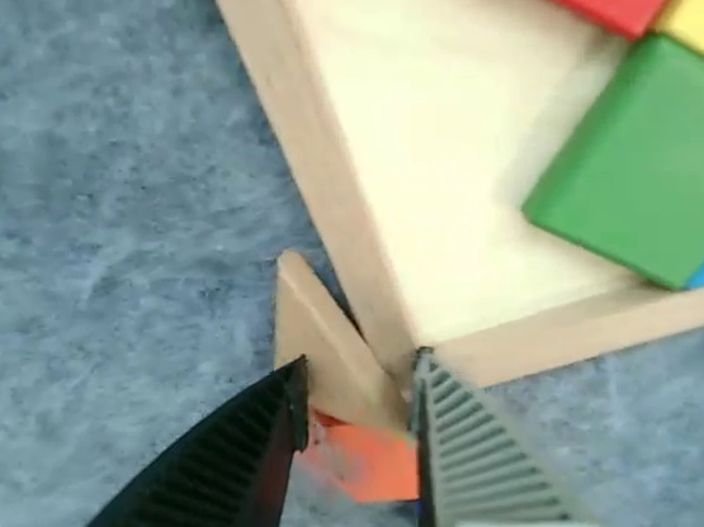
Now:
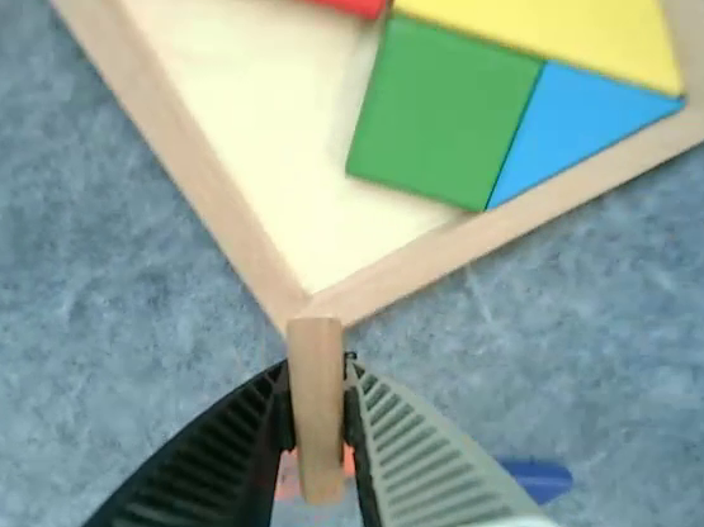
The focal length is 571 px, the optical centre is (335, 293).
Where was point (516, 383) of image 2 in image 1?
[607, 465]
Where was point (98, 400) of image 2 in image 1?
[102, 397]
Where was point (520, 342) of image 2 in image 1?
[634, 426]
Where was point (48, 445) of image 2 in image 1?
[21, 435]
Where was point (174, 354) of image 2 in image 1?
[220, 361]
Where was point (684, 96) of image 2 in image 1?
out of view
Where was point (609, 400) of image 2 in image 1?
[693, 500]
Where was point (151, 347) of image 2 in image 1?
[190, 348]
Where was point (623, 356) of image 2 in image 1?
out of view
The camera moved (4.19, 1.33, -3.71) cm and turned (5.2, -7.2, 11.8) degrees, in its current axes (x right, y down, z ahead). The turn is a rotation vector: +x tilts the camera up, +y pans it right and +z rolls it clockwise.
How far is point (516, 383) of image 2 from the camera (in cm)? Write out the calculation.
Match in image 1: (607, 465)
Lens distortion: small
With the camera's turn undone = (607, 465) rotated by (-5.2, 7.2, -11.8) degrees = (750, 464)
Shift in x = 750 - 516 = 234 px
Pixels from centre = 750 - 335 = 415 px
Depth = (focal length * move right - pixels from centre * move ahead) / shift = (571 * 4.19 - 415 * (-3.71)) / 234 = (2392.49 - (-1539.65)) / 234 = 3932.14 / 234 = 16.8 cm
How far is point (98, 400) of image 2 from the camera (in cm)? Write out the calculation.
Match in image 1: (102, 397)
Lens distortion: small
With the camera's turn undone = (102, 397) rotated by (-5.2, 7.2, -11.8) degrees = (208, 484)
Shift in x = 208 - 98 = 110 px
Pixels from centre = 208 - 335 = -127 px
Depth = (focal length * move right - pixels from centre * move ahead) / shift = (571 * 4.19 - (-127) * (-3.71)) / 110 = (2392.49 - 471.17) / 110 = 1921.32 / 110 = 17.5 cm
